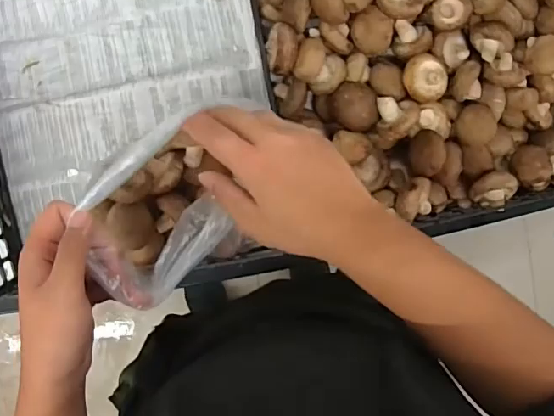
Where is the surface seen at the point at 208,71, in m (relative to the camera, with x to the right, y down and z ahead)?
(-0.073, -0.145, 0.544)

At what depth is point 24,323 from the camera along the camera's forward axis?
31.6 cm

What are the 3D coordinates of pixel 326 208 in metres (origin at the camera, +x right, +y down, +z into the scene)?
(0.033, 0.000, 0.344)

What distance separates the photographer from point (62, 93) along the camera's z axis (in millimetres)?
537

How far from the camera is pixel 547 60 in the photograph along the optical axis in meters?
0.47

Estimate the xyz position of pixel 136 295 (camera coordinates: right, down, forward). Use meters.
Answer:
(-0.099, 0.062, 0.356)

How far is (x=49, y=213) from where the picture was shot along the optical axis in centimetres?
33.8

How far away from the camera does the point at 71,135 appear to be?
54.0cm

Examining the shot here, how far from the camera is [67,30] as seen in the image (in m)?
0.53

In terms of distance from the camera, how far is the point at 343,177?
0.35 meters

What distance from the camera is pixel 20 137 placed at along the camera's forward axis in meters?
0.54

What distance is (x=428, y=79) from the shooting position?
1.635ft

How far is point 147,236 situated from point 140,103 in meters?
0.15
